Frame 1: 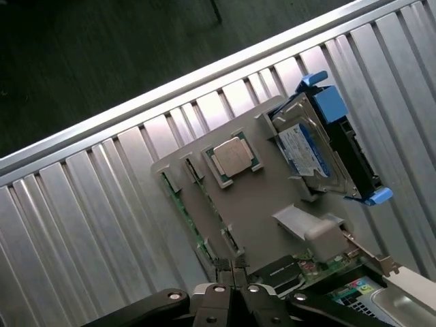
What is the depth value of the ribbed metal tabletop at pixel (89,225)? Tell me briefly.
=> About 37.1 cm from the camera.
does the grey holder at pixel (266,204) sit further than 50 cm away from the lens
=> no
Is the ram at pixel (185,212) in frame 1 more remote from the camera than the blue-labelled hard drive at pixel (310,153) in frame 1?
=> yes
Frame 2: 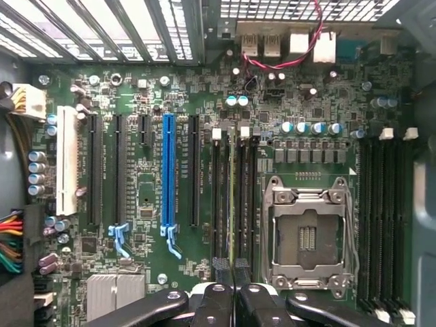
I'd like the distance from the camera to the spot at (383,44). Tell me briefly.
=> Maybe 20.4 cm.
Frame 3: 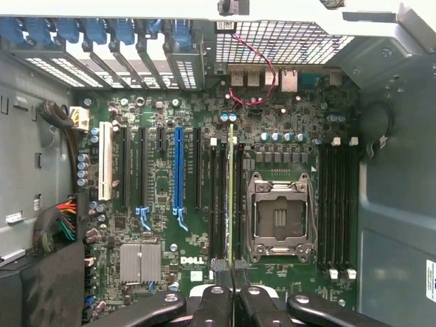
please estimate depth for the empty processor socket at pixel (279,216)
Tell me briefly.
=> I'd estimate 31.8 cm.
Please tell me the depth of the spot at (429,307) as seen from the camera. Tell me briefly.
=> About 21.7 cm.
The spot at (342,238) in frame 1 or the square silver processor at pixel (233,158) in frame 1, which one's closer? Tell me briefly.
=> Looks like the spot at (342,238) in frame 1.
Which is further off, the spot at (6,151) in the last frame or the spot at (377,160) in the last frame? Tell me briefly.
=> The spot at (377,160) in the last frame is further.
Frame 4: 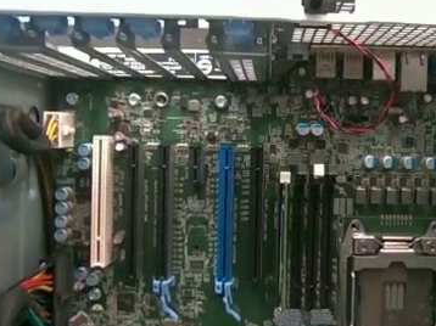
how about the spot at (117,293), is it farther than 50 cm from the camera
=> no
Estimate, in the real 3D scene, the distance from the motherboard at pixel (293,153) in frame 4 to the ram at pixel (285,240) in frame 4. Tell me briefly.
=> About 5.9 cm apart.
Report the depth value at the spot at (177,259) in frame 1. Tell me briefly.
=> It's about 37.1 cm away.
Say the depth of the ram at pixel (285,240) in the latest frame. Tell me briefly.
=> I'd say 32.5 cm.
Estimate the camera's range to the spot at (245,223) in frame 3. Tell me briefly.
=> The depth is 31.8 cm.
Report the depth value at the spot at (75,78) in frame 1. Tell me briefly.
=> It's 120.6 cm away.
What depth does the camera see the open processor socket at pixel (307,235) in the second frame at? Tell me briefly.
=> It's 22.5 cm away.
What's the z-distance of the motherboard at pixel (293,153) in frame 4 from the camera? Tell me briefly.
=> The camera is 31.8 cm from the motherboard at pixel (293,153) in frame 4.
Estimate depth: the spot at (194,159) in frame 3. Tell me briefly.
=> Somewhere near 31.3 cm.
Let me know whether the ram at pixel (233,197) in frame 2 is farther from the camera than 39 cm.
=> no
